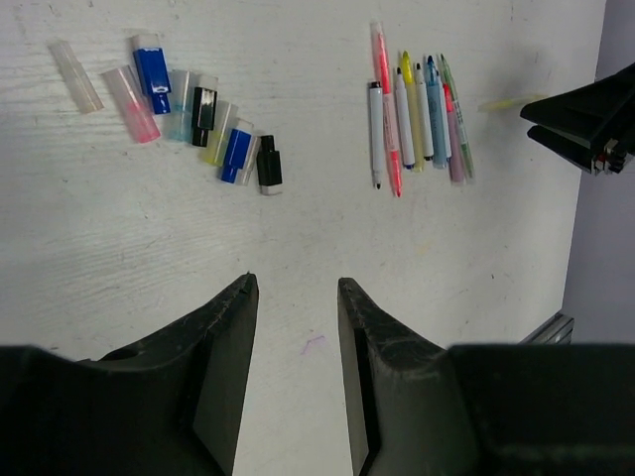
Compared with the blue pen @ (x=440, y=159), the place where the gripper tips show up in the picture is lower.
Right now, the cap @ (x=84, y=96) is 15.1 cm from the gripper tips.
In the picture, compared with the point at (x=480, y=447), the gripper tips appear higher.
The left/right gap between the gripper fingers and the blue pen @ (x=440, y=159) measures 13.2 cm right.
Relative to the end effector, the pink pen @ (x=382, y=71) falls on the right.
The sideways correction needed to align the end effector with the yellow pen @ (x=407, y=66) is 8.6 cm right.
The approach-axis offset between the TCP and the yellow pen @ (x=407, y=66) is 24.2 cm.
